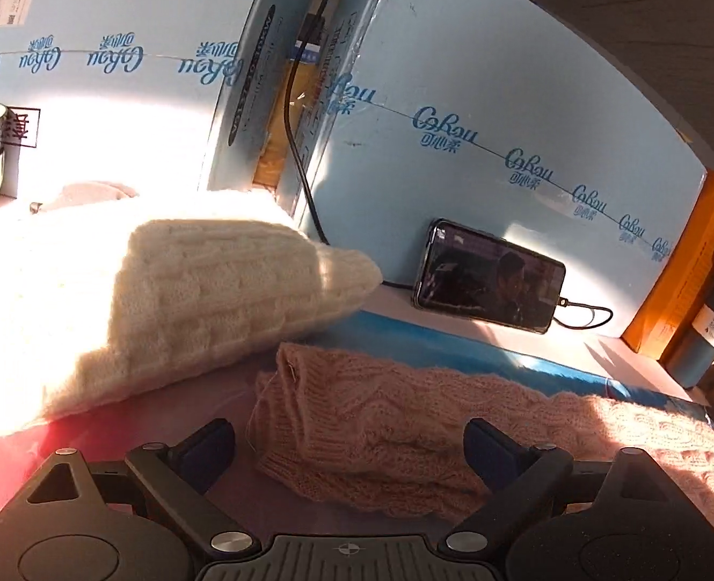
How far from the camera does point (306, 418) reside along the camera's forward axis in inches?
5.43

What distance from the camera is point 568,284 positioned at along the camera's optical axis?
386mm

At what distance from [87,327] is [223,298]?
0.057 m

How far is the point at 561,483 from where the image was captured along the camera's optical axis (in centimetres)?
7.8

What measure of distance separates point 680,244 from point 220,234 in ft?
1.802

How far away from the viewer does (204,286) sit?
154mm

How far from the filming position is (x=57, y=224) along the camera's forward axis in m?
0.154

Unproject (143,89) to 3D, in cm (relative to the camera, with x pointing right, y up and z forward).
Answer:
(-15.3, 15.0, 23.4)

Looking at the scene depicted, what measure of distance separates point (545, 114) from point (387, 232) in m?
0.172

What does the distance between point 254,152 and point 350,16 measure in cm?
18.0

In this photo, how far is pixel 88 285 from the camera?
12.7 cm

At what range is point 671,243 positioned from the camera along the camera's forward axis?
40.3cm

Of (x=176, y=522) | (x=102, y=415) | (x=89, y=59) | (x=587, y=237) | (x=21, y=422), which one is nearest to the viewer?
(x=176, y=522)

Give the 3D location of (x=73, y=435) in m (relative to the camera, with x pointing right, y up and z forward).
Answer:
(-0.112, -0.054, 0.121)

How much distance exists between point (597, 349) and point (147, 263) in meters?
0.460

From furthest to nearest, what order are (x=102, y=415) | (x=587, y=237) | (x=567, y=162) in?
(x=587, y=237) > (x=567, y=162) > (x=102, y=415)

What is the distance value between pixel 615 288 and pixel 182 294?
0.465 metres

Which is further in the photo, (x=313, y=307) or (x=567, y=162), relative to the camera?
(x=567, y=162)

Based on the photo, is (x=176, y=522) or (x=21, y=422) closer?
(x=176, y=522)

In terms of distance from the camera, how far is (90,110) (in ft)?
0.781

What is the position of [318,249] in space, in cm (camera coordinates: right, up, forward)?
(-2.0, 2.2, 20.8)

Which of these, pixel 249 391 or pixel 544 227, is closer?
pixel 249 391

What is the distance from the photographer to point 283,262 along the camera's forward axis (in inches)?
7.28
